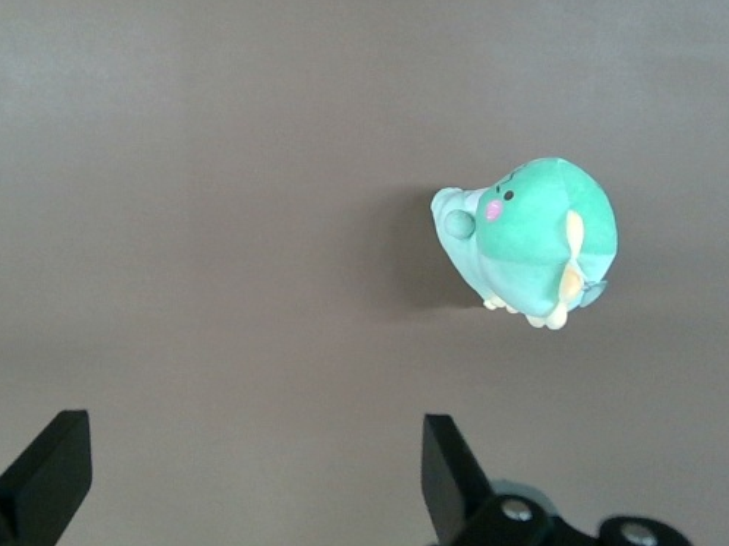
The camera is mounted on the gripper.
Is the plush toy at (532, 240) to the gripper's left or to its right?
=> right
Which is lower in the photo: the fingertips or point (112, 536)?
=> point (112, 536)
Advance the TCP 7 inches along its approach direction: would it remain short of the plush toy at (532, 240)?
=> yes
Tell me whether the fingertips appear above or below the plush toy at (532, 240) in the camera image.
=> below
